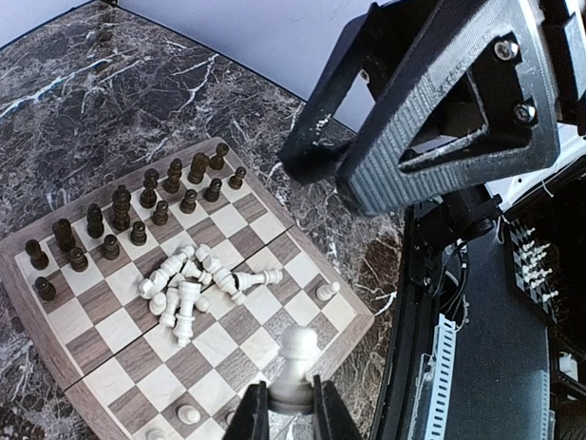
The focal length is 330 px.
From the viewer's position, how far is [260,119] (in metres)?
0.473

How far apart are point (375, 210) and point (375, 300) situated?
34.1 cm

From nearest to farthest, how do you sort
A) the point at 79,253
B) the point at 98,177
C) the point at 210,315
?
1. the point at 79,253
2. the point at 210,315
3. the point at 98,177

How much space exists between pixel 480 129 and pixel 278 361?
0.837 ft

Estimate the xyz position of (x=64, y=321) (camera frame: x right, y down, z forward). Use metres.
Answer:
(-0.185, 0.082, 0.210)

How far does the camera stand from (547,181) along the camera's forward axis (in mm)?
538

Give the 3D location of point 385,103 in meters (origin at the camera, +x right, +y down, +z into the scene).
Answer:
(0.024, -0.030, 0.079)

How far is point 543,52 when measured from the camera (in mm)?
68

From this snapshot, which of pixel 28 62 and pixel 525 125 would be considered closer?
pixel 525 125

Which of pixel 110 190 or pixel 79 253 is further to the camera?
pixel 110 190

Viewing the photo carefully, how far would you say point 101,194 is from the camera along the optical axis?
27.9 cm

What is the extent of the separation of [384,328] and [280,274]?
16.7 centimetres

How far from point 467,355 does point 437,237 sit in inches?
7.55

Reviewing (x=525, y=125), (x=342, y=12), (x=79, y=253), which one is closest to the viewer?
(x=525, y=125)

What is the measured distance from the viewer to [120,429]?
0.626 ft

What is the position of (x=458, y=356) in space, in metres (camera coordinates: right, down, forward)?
(0.245, 0.200, 0.411)

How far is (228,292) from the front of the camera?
286 millimetres

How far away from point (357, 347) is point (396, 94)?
333 mm

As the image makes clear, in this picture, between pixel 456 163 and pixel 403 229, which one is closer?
pixel 456 163

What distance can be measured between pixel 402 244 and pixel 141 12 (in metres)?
0.675

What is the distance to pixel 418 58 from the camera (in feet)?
0.246

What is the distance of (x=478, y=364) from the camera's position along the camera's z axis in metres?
0.421

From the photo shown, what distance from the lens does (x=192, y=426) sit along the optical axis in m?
0.218
